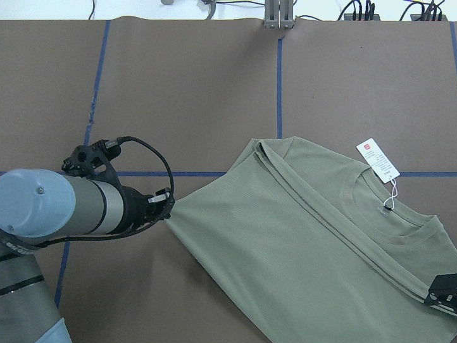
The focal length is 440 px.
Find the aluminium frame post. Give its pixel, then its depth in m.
(278, 14), 0.991 m
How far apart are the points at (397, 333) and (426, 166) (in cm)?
35.2
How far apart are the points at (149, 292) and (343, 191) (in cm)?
41.8
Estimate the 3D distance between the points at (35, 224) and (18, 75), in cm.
68.2
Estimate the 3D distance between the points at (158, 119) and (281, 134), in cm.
26.4
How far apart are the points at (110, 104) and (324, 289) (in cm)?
60.2
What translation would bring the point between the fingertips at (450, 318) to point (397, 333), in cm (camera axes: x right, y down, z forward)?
-5.5, 4.9, 10.4
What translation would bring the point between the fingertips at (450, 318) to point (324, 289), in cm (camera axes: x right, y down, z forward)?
-17.8, -2.3, 14.3
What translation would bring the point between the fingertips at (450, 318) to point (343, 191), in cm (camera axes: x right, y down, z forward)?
-13.5, -20.8, 21.6
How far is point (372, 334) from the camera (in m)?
0.761
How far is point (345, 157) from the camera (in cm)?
90.6
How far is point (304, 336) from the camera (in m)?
0.770
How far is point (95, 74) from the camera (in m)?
0.981
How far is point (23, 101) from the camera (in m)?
0.950
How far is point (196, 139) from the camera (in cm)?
92.9
